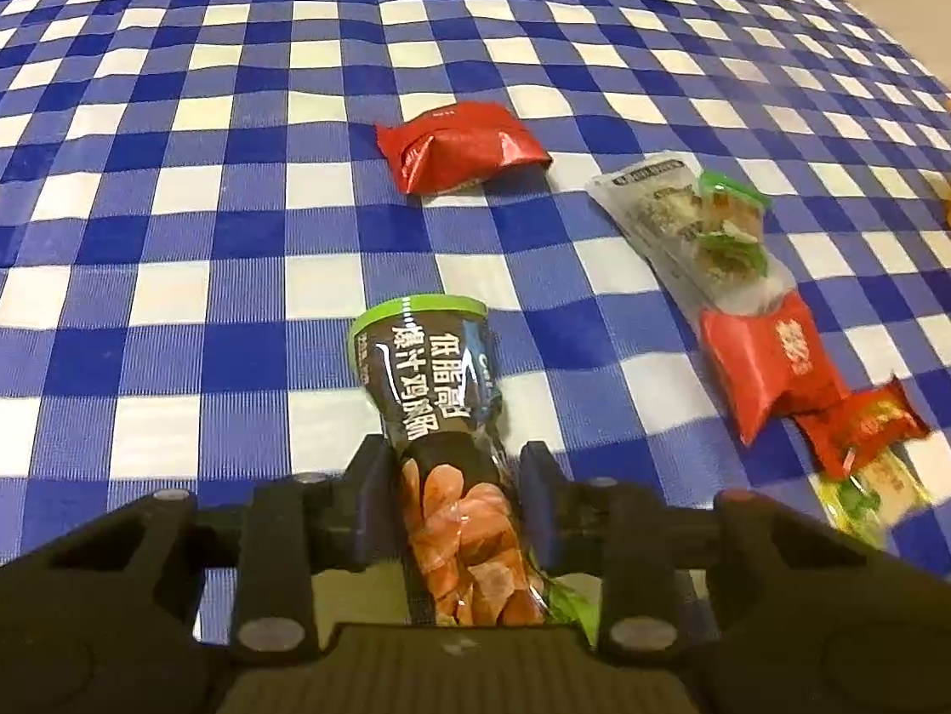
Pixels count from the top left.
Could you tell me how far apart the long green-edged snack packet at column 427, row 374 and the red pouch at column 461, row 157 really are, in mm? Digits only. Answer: 110
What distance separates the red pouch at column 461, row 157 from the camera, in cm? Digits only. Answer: 24.9
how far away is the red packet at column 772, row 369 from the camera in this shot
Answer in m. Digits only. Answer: 0.183
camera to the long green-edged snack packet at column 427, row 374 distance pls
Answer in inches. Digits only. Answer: 6.7
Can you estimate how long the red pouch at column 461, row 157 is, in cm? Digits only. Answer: 6.0
